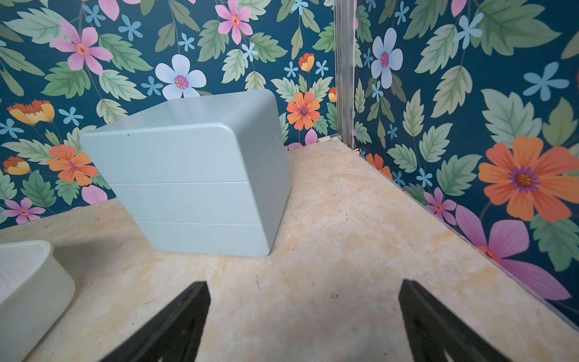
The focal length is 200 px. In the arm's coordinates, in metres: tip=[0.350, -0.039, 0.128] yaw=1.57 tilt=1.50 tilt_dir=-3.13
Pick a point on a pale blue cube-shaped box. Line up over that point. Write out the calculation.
Pale blue cube-shaped box: at (194, 182)
Spot straight below the gripper: below the picture
Gap right in the picture ≈ -0.107 m
Gap up in the picture ≈ 0.121 m
Picture right, in the arm's axes = (cos(yaw), sin(yaw)) = (cos(1.57), sin(1.57)) = (0.001, 1.000)
Picture up, in the arm's axes = (-sin(yaw), cos(yaw)) = (-1.000, 0.001)
Move = gap right × picture right + gap up × picture up = -0.107 × (0.001, 1.000) + 0.121 × (-1.000, 0.001) = (-0.121, -0.107) m
Goal = tip + move = (0.350, -0.039) + (-0.121, -0.107) = (0.229, -0.146) m
Distance to move = √((-0.121)² + (-0.107)²) = 0.162 m
Lined up to begin with (within 0.02 m)? 0.162 ≥ 0.02, so no
